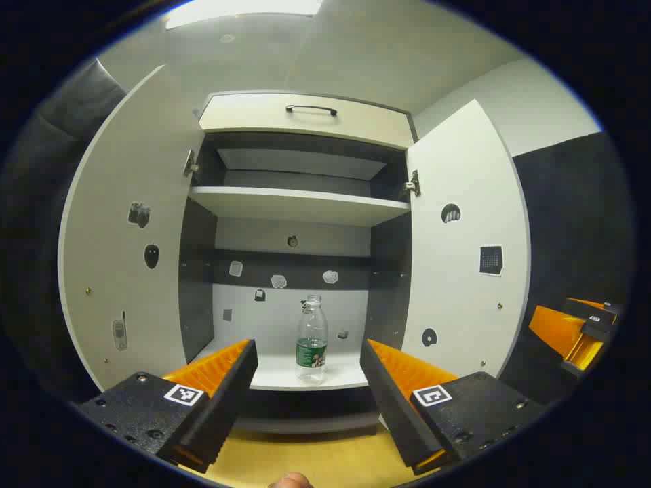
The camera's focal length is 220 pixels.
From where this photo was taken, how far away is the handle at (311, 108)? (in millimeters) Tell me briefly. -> Depth: 421 millimeters.
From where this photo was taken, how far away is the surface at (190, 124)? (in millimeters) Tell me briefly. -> Depth: 296 millimeters.
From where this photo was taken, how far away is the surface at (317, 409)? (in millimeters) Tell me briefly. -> Depth: 429 millimeters.
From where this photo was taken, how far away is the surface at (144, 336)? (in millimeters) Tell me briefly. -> Depth: 197 millimeters.
